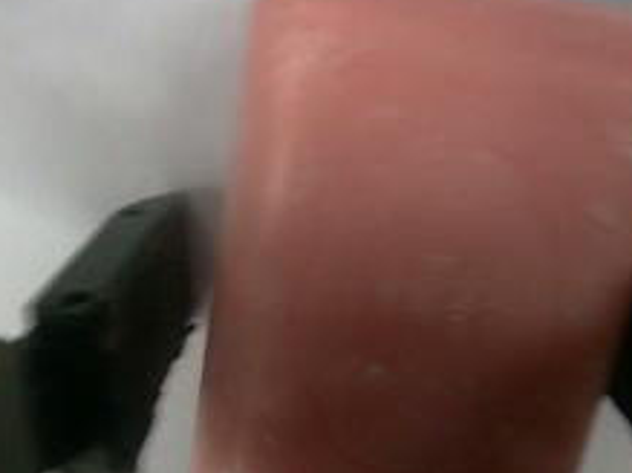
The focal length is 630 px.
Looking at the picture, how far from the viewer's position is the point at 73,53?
0.315 ft

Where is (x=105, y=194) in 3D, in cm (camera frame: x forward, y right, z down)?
(10.2, -3.4, -0.7)

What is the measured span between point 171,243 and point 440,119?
3.8 centimetres

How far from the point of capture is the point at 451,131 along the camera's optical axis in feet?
0.223

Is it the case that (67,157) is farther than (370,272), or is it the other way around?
(67,157)

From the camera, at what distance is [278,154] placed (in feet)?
0.232

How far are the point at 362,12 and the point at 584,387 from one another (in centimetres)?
5.3

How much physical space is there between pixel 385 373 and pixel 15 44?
2.92 inches

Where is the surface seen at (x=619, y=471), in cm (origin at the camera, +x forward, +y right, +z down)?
(11.6, 5.6, 4.3)

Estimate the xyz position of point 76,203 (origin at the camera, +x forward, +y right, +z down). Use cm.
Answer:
(10.3, -3.9, -0.5)

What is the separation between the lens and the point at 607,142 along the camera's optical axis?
7.0 centimetres

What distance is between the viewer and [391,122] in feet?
0.223

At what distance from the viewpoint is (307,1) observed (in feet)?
0.223

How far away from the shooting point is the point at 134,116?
0.324 ft

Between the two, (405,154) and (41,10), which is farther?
(41,10)

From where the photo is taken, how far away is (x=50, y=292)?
0.217 ft

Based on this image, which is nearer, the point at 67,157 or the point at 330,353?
the point at 330,353

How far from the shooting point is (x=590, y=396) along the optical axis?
0.080 meters

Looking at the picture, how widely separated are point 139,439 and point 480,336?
4.2 centimetres

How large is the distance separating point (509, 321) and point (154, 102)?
62 millimetres

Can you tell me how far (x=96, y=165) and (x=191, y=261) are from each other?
2.2cm
